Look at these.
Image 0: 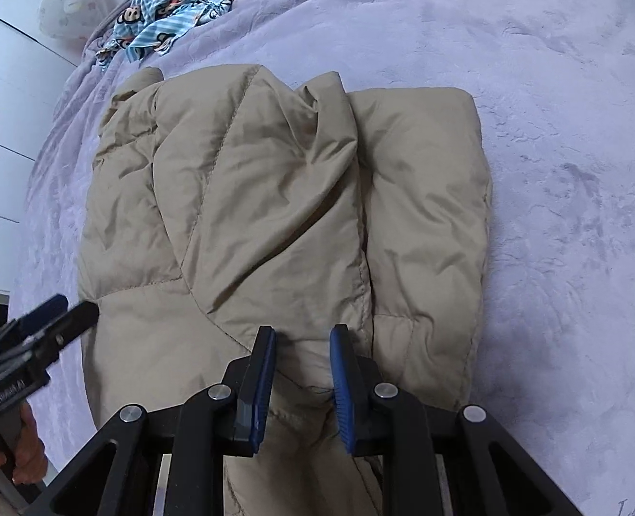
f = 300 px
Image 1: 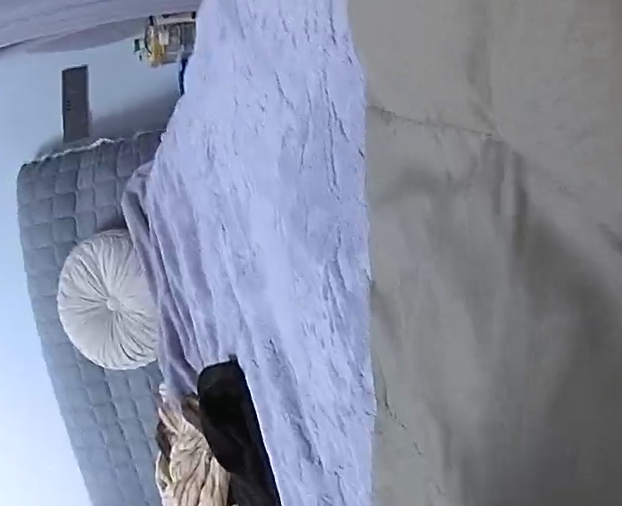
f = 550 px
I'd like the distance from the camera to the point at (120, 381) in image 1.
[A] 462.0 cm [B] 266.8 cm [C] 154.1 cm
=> C
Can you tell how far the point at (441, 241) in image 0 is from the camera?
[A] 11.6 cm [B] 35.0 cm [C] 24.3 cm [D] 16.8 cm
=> A
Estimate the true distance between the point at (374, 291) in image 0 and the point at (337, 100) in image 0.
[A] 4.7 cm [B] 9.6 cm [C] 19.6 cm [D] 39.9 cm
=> B
